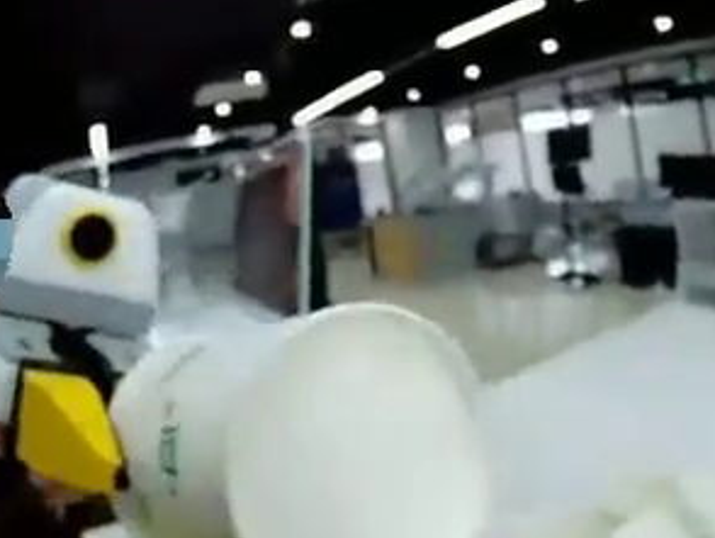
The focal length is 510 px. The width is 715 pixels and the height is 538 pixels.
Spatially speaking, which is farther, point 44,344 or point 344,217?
point 344,217

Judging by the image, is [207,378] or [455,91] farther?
[455,91]

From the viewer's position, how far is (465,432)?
0.295ft

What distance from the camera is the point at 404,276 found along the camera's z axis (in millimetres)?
5218

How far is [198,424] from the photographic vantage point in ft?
0.27

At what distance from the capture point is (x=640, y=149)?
15.135 feet

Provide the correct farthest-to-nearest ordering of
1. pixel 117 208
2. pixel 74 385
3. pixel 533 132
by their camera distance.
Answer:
pixel 533 132 → pixel 117 208 → pixel 74 385

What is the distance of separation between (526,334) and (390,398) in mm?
3597

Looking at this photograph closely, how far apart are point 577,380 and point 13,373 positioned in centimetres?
75.5

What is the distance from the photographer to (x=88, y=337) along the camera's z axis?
21.2cm

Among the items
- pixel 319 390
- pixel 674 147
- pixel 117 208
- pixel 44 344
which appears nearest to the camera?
pixel 319 390

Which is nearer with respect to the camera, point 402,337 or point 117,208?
point 402,337

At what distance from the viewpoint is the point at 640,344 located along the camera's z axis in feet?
2.76

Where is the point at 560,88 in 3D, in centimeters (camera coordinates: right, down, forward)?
(220.6, -197.4, 501.9)

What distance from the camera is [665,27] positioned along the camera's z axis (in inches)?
160.20

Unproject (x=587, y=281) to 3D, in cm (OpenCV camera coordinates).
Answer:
(218.3, 4.8, 455.6)

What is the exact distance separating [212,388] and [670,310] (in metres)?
1.19

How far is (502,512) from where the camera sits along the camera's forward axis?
445 millimetres

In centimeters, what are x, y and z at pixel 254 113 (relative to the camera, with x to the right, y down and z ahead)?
(-117.0, -188.4, 588.3)

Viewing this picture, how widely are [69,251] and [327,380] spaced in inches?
7.07

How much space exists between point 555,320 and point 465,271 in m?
1.49

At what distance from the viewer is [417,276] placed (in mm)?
5174

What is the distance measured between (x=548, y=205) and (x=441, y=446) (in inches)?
205.84
